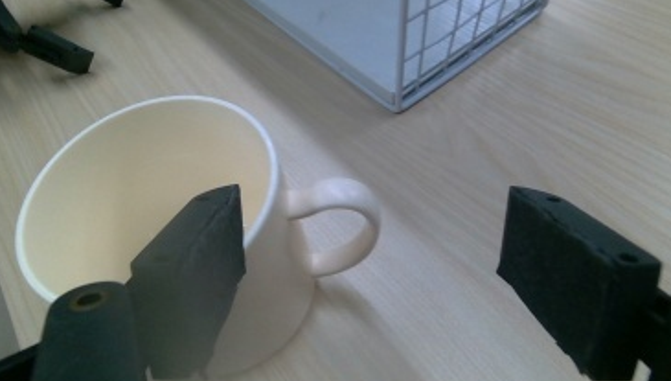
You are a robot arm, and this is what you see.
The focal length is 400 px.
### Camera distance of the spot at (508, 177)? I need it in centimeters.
22.2 centimeters

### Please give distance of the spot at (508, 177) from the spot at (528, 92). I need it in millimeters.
71 millimeters

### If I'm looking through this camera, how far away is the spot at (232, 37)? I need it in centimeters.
31.8 centimeters

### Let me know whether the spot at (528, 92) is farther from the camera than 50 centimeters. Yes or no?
no

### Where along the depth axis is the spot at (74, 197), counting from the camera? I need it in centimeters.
14.4 centimeters

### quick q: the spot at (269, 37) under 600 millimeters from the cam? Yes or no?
yes

